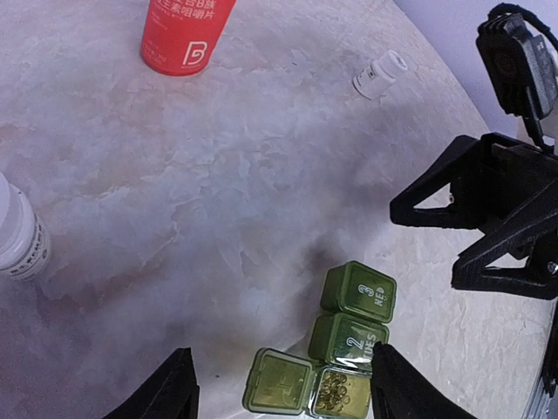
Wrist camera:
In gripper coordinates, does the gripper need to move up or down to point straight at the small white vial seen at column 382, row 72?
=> The gripper should go up.
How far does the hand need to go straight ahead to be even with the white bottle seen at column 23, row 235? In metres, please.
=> Approximately 0.010 m.
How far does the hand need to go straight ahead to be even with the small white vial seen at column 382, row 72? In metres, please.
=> Approximately 0.223 m.
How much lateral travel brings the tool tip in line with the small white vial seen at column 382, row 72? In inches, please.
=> It's 3.7 in right.
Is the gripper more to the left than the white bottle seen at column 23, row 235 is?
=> no
